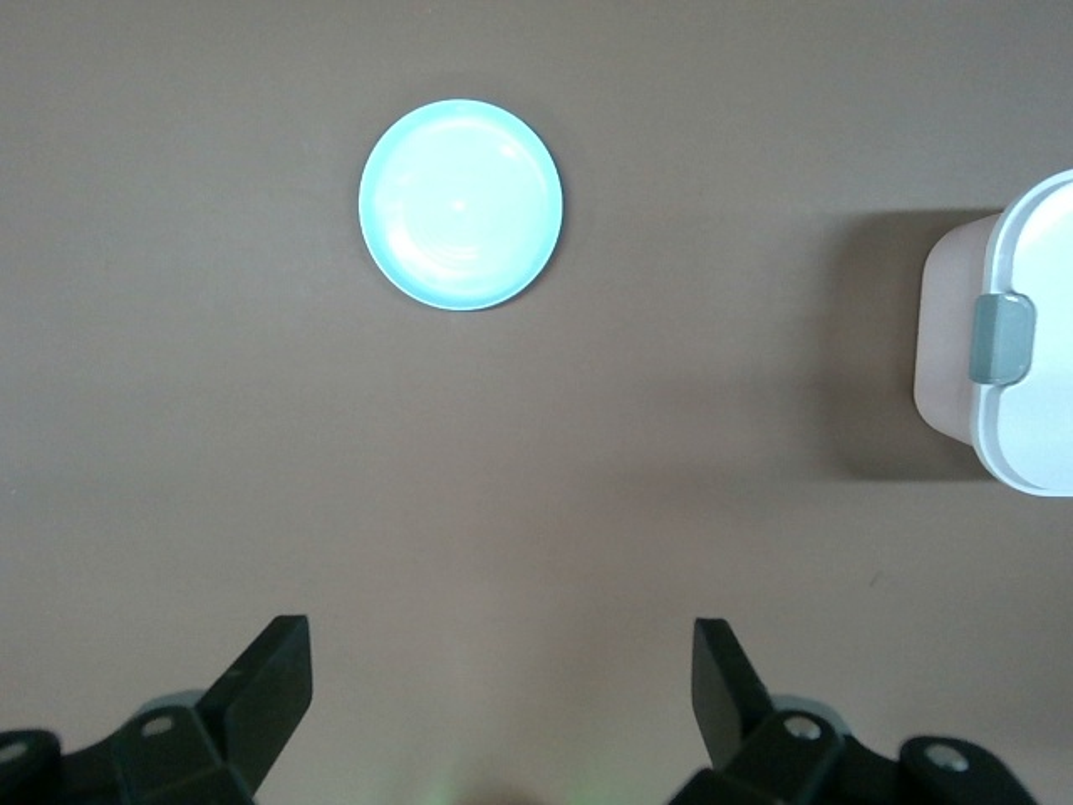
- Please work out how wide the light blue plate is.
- Best guess: 185 millimetres.
